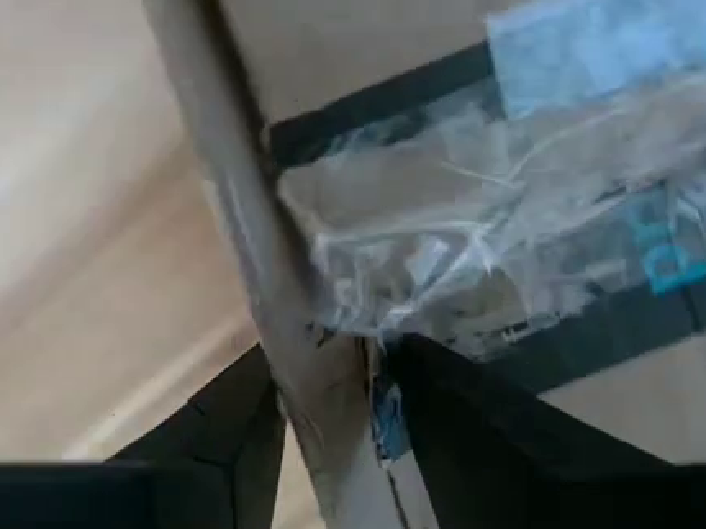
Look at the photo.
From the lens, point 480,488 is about 7.3 cm away.
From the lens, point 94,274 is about 17.4 cm away.
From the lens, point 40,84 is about 15.7 cm away.
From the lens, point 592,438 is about 6.7 cm away.
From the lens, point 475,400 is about 7.7 cm away.
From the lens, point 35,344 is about 17.6 cm away.
